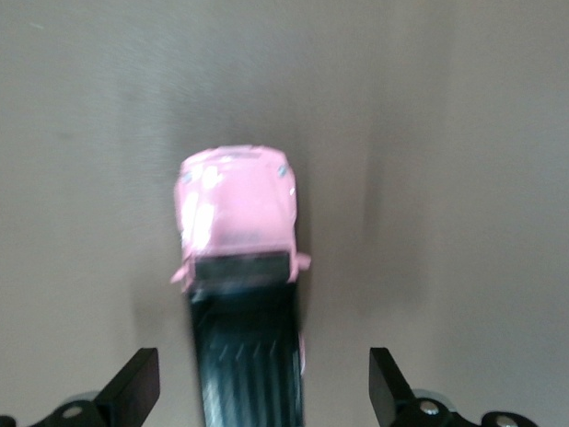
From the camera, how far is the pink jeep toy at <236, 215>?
15.2 cm
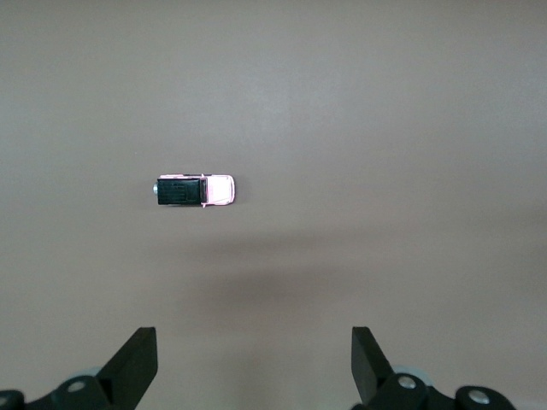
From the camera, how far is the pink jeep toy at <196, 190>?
55.7 cm
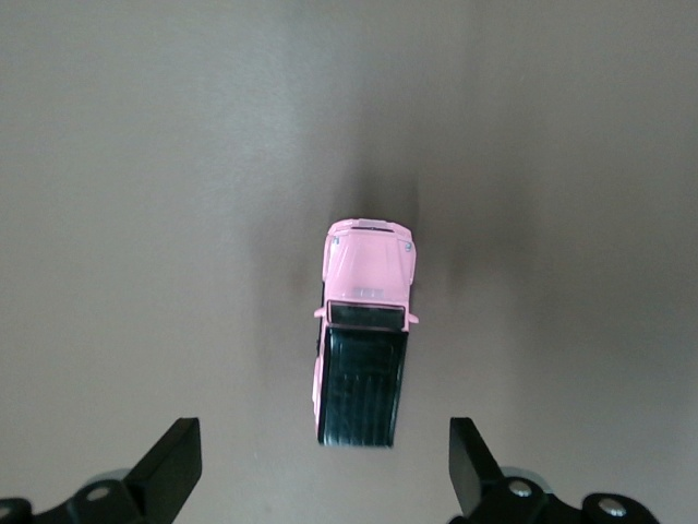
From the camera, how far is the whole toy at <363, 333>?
21.7 cm
